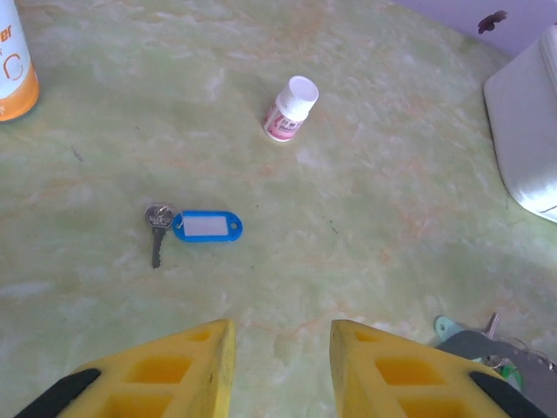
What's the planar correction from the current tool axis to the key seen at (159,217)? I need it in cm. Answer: The gripper should go 8.1 cm left and 4.1 cm down.
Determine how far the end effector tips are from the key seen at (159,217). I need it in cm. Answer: approx 15.2 cm
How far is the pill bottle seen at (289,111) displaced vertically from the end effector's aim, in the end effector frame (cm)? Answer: That's 1.0 cm up, gripper frame.
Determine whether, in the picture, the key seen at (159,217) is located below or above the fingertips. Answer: The key seen at (159,217) appears above the fingertips in the picture.
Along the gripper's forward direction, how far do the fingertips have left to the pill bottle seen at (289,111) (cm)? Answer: Looks like 19.7 cm.
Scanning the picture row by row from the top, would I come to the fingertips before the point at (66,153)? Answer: No.
